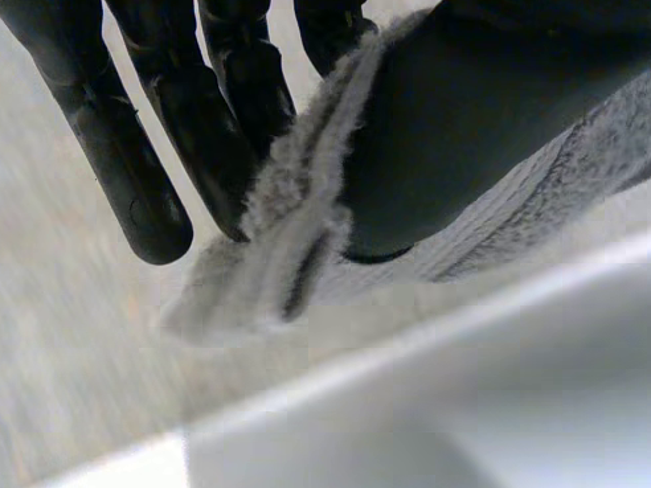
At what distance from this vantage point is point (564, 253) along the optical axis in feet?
2.239

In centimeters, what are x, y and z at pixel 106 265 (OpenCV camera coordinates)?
(-23.1, 2.2, 54.0)

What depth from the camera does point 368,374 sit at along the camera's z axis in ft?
1.829

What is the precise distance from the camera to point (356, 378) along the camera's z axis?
0.559m

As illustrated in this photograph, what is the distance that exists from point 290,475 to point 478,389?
180 mm

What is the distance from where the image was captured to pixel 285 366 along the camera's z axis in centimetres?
59.6

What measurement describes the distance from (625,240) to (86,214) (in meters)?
0.673

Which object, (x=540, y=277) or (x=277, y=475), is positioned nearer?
(x=277, y=475)

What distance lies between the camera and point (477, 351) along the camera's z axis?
1.754 feet

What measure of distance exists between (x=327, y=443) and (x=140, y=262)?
0.270 m

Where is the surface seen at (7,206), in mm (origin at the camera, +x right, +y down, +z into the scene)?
(-321, -38, 512)

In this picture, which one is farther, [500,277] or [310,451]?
[500,277]

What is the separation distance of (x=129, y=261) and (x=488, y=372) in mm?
380

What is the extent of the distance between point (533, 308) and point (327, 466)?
303 mm

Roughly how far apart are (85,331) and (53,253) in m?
0.088

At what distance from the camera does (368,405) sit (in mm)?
497

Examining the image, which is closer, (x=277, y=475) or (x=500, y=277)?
(x=277, y=475)

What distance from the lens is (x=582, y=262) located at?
68.1 cm

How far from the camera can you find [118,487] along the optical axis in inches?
19.28

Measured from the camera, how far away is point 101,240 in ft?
1.763

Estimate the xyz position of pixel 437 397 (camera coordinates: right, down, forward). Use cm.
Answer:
(10.1, 13.9, 47.3)
